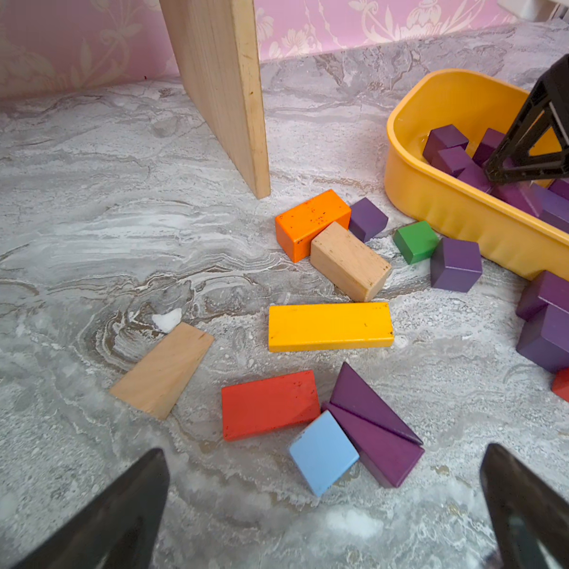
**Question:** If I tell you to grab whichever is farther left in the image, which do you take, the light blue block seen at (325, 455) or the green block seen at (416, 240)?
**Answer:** the light blue block

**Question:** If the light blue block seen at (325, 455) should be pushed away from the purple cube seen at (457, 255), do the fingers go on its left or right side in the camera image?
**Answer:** right

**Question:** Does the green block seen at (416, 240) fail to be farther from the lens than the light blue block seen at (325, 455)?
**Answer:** no

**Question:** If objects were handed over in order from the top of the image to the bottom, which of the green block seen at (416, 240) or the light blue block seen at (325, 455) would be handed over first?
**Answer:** the green block

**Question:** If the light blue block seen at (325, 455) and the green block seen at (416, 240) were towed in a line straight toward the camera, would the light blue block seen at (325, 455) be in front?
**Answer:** yes

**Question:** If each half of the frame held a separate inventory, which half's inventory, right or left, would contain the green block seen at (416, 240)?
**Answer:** right

